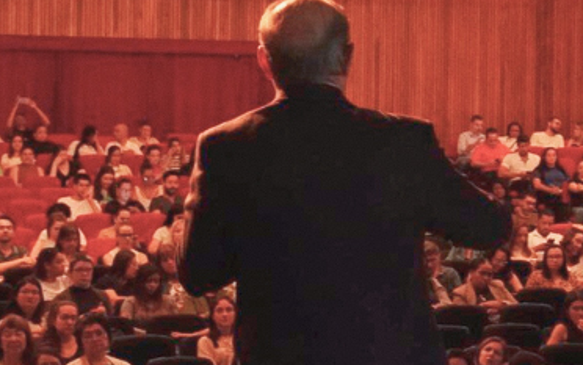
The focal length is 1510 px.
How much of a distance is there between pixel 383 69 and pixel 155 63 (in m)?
2.75

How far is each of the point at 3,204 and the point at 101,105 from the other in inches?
197

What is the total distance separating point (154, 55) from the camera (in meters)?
17.9

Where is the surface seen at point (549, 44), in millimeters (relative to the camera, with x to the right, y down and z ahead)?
(3221, -1722, 18715)

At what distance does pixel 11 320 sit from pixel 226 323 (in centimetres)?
143

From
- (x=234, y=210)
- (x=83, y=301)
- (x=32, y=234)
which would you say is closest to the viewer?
(x=234, y=210)

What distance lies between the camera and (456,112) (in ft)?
60.8

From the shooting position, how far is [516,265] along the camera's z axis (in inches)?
433

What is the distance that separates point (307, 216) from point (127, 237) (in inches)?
364

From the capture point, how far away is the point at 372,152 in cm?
191

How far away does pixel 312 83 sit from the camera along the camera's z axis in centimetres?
198

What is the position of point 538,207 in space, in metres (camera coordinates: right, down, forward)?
(2.14, 0.22, 13.03)

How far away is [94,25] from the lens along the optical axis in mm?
17559

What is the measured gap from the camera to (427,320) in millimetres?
1966

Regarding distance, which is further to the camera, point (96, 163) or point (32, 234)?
point (96, 163)

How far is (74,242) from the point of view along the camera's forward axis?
9881 millimetres

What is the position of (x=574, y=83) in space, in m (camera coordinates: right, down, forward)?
(3.55, -1.24, 18.80)

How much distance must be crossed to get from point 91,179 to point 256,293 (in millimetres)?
11889

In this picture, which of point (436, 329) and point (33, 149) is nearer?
point (436, 329)

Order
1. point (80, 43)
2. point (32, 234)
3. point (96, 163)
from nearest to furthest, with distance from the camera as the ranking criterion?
point (32, 234) → point (96, 163) → point (80, 43)

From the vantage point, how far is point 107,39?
1765 centimetres

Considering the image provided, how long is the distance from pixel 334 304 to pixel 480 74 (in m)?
16.9
